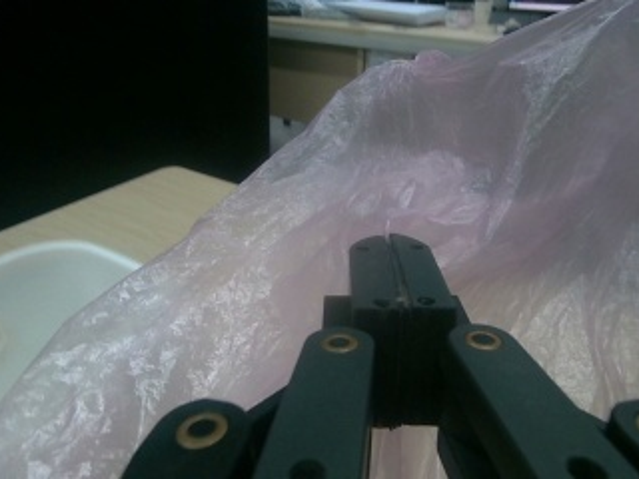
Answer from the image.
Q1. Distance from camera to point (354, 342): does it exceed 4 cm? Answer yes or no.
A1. Yes.

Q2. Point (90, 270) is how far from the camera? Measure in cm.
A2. The camera is 25.8 cm from point (90, 270).

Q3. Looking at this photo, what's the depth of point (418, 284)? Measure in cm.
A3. I'd estimate 9.0 cm.

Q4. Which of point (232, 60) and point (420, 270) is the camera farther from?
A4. The more distant is point (232, 60).

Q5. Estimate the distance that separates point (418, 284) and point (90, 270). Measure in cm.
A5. Close to 22.7 cm.

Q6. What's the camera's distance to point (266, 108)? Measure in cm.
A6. 153.6 cm.

